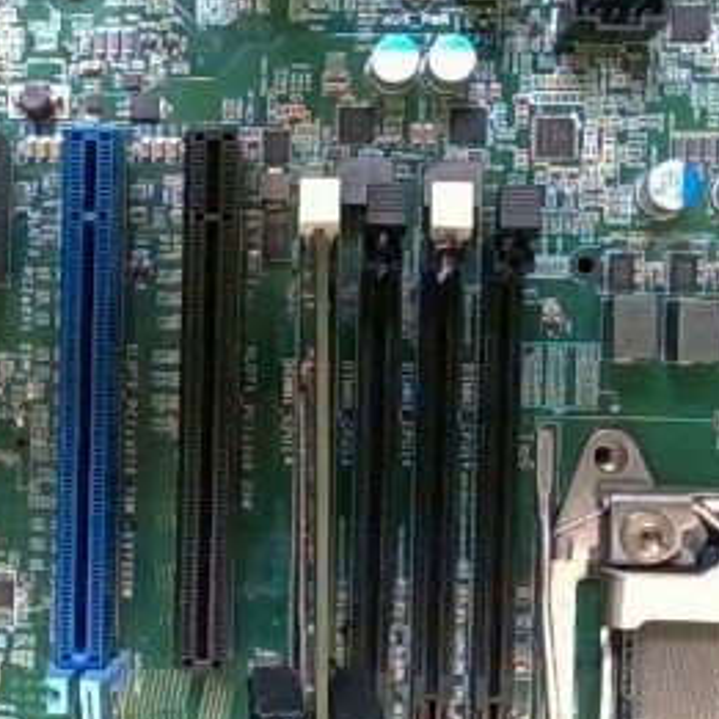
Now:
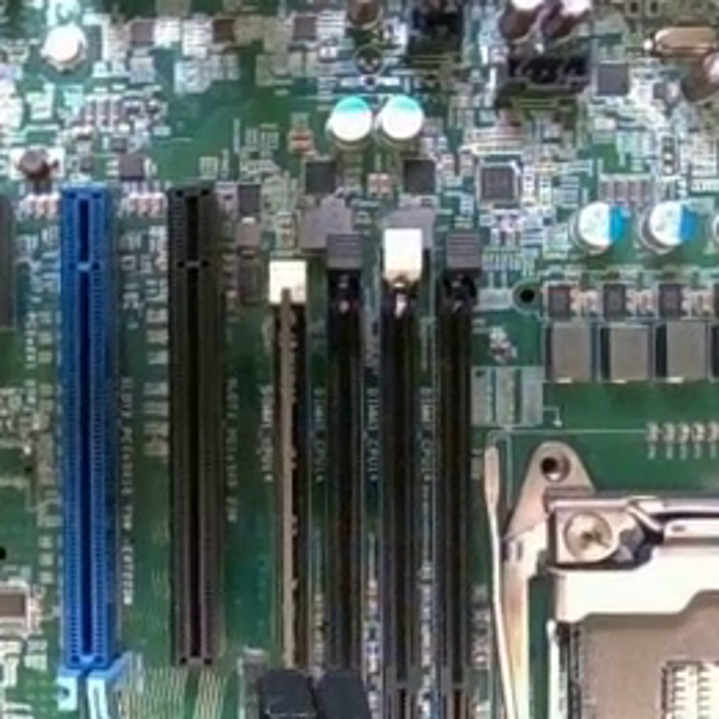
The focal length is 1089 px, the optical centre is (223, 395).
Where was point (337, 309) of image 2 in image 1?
[373, 273]
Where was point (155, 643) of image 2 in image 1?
[156, 641]
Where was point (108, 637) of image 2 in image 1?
[105, 634]
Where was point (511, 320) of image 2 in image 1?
[566, 292]
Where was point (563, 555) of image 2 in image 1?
[618, 555]
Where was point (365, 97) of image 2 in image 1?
[410, 36]
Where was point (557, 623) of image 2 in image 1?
[611, 631]
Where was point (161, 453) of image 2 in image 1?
[169, 429]
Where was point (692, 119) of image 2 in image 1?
out of view
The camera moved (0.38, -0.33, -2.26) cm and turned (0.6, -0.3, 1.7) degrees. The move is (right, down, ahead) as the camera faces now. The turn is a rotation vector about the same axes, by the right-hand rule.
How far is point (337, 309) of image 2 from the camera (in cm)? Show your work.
In image 1: (373, 273)
Lens distortion: small
With the camera's turn undone = (373, 273) rotated by (-0.6, 0.3, -1.7) degrees = (375, 280)
Disparity in x = 375 − 337 = 38 px
Pixels from centre = 375 − 223 = 152 px
Depth = (focal length × move right − pixels from centre × move ahead) / disparity = (1089 × 0.38 − 152 × (-2.26)) / 38 = (413.82 − (-343.52)) / 38 = 757.34 / 38 = 19.9 cm
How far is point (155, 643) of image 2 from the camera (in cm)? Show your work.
In image 1: (156, 641)
Lens distortion: small
With the camera's turn undone = (156, 641) rotated by (-0.6, 0.3, -1.7) degrees = (169, 655)
Disparity in x = 169 − 155 = 14 px
Pixels from centre = 169 − 223 = -54 px
Depth = (focal length × move right − pixels from centre × move ahead) / disparity = (1089 × 0.38 − (-54) × (-2.26)) / 14 = (413.82 − 122.04) / 14 = 291.78 / 14 = 20.8 cm
